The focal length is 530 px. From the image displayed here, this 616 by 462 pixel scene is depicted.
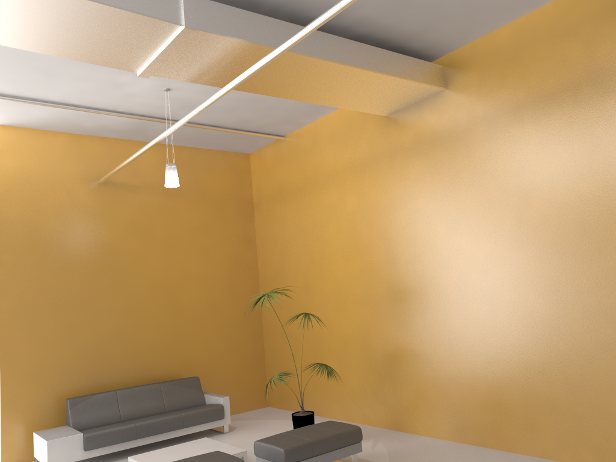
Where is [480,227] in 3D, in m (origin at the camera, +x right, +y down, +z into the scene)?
(1.92, -0.04, 5.93)

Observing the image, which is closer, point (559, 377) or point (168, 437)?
point (559, 377)

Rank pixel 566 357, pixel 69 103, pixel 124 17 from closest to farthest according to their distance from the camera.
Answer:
pixel 124 17 < pixel 566 357 < pixel 69 103

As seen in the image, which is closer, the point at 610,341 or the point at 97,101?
the point at 610,341

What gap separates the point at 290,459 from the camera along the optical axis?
16.5 feet

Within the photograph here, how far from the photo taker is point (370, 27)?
18.1 ft

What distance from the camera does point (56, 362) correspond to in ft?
23.9

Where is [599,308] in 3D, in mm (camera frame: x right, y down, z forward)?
(2692, 719, 4927)

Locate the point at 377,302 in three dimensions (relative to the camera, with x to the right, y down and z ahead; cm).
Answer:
(93, 97, 717)

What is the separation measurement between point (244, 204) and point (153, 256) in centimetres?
196

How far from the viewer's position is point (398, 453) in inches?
233

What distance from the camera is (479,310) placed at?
5.93m

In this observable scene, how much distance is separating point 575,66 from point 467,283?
249 centimetres

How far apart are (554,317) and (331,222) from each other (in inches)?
139

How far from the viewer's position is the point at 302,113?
25.9 ft

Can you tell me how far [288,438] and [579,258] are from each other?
3328 millimetres

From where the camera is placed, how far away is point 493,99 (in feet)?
19.1

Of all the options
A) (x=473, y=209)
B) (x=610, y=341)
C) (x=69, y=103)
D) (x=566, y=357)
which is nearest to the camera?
(x=610, y=341)

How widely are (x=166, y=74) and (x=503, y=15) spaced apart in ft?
11.4

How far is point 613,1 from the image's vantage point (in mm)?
4860

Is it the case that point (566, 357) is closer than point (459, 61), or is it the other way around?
point (566, 357)

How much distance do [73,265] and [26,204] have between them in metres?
1.04

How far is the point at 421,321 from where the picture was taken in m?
6.58
